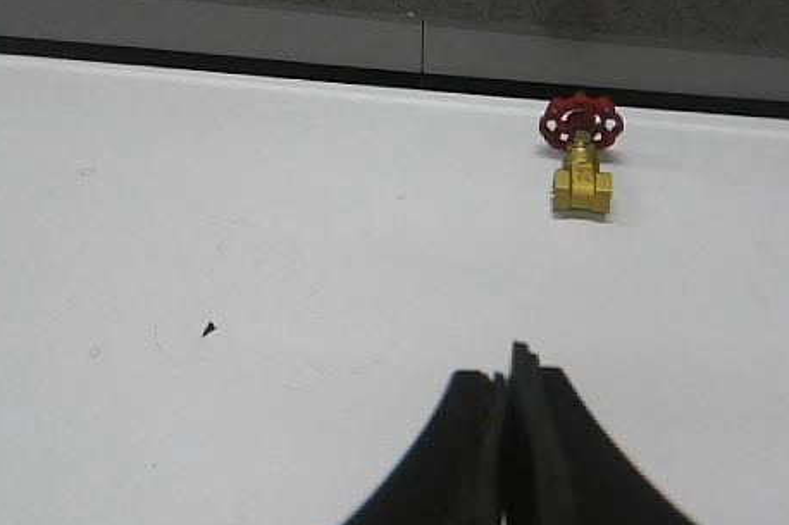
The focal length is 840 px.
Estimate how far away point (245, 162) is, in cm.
51.7
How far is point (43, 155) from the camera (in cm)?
50.6
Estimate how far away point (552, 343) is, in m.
0.430
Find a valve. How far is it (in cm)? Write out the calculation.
Position in the image: (581, 123)
Opposite edges: (572, 209), (584, 94)
Apparent size = √((584 - 572)² + (209 - 94)²) = 116 px
Real size ≈ 7.2 cm
Depth = focal length × real size / apparent size = 840 × 7.2 / 116 = 52.1 cm
